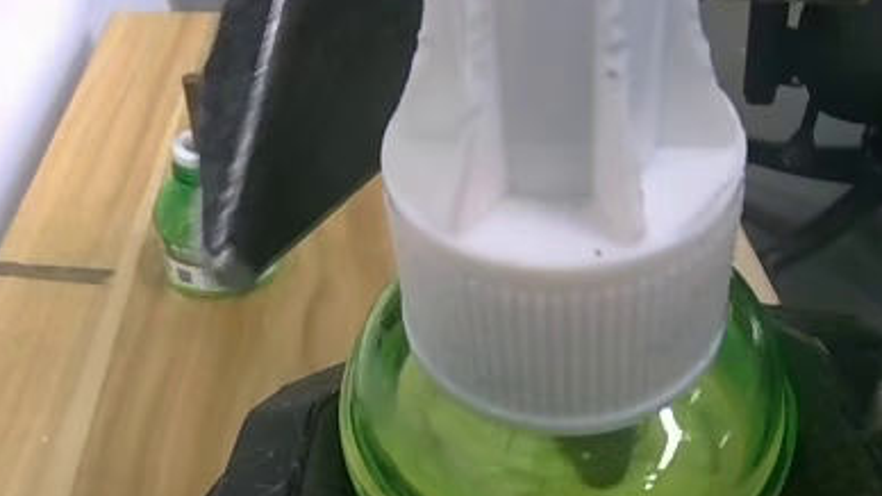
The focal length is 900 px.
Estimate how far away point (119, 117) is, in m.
0.429
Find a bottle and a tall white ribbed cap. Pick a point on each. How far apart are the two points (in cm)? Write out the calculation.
Bottle: at (569, 401), depth ≈ 6.5 cm
Tall white ribbed cap: at (564, 137), depth ≈ 5.9 cm
Gap in the image plane ≈ 1.8 cm
Depth gap = 6.5 − 5.9 = 0.6 cm
Distance = √(gap in the image plane² + depth gap²) = √(1.8² + 0.6²) = 1.9 cm
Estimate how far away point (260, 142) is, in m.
0.070
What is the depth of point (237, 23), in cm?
7.7
